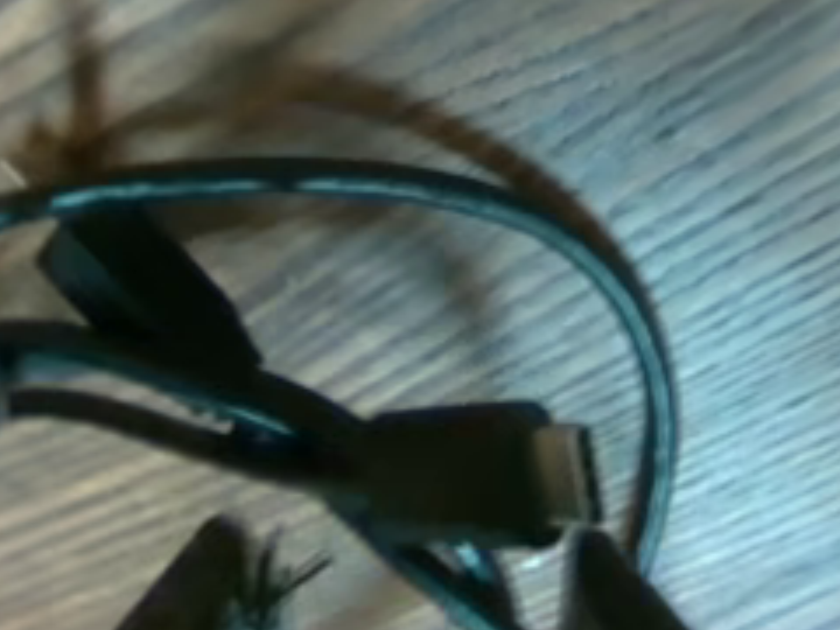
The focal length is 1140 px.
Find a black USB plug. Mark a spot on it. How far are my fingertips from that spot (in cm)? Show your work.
Where the fingertips would meet: at (432, 583), depth: about 9.5 cm
Black USB plug: at (481, 481), depth: about 9.5 cm
Forward = object depth - fingertip depth = 9.5 - 9.5 = 0.0 cm
Right of the fingertips: about 0.4 cm
Down from the fingertips: about -0.8 cm
Distance = sqrt(forward^2 + right^2 + down^2) = sqrt(0.0^2 + 0.4^2 + (-0.8)^2) = 0.9 cm
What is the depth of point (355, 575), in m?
0.189
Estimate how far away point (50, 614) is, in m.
0.196
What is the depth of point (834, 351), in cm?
16.4
